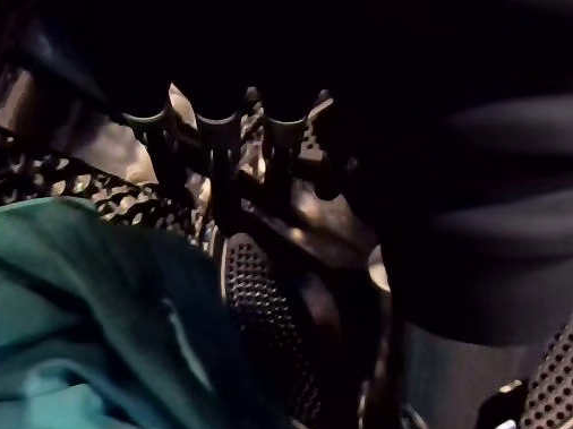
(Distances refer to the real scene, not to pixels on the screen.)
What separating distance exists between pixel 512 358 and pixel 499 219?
32 millimetres

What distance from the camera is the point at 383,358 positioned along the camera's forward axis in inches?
4.06

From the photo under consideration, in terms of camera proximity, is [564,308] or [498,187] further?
[498,187]

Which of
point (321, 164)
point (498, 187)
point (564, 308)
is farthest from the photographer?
point (321, 164)

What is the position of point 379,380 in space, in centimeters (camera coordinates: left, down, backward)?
(-2.9, 5.3, -10.4)

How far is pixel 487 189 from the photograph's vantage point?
74 millimetres

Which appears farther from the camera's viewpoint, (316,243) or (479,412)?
(316,243)

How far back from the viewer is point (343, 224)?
0.11 m

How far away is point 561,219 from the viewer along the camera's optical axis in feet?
0.25

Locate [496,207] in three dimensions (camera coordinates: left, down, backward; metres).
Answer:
(-0.047, -0.001, -0.076)

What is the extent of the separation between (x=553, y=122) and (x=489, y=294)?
1.49 inches

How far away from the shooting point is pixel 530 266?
0.08 metres

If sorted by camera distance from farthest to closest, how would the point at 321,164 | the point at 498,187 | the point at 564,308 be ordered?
1. the point at 321,164
2. the point at 498,187
3. the point at 564,308

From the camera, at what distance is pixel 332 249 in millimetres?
114

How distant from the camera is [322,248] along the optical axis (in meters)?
0.12

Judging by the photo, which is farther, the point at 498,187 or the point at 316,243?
the point at 316,243

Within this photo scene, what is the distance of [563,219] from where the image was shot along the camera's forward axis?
0.08 m

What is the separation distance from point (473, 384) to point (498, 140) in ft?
0.28

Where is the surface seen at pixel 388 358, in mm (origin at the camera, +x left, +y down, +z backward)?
(-32, 45, -102)

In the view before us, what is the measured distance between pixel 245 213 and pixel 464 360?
90 mm

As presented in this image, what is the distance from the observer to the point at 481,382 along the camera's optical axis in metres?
0.10

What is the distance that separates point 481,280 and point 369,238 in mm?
43
